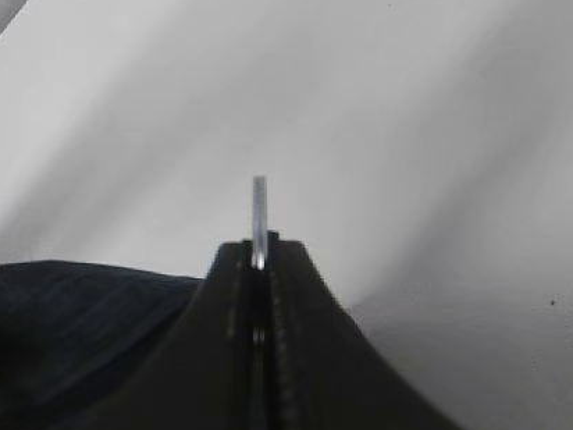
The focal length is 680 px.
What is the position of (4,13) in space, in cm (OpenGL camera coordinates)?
(-29.2, 20.8, -68.6)

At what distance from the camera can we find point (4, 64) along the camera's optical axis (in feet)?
2.15

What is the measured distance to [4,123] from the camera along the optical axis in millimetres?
600

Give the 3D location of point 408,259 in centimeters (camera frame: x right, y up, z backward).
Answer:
(5.3, -1.9, -30.1)

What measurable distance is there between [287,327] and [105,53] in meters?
0.50

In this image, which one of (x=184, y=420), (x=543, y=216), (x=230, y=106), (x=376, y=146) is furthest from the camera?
(x=230, y=106)

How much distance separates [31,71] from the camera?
0.61 metres

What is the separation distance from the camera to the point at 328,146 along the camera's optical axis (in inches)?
13.95

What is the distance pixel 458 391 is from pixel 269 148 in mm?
170

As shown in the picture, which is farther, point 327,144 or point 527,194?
point 327,144

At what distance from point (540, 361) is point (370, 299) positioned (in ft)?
0.25

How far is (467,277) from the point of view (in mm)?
281

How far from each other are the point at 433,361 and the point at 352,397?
0.21m

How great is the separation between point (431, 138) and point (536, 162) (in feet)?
0.17

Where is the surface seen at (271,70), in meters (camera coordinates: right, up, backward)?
(-0.009, 0.087, -0.406)

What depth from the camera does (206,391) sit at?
0.08 metres

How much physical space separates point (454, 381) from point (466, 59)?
148 millimetres

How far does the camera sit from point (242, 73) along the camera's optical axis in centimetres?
42.2

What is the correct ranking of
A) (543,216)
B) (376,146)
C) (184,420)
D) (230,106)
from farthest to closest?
1. (230,106)
2. (376,146)
3. (543,216)
4. (184,420)

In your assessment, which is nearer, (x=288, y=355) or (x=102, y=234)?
(x=288, y=355)

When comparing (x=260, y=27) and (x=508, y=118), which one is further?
(x=260, y=27)

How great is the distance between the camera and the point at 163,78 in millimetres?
474

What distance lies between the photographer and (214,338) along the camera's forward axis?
87 mm
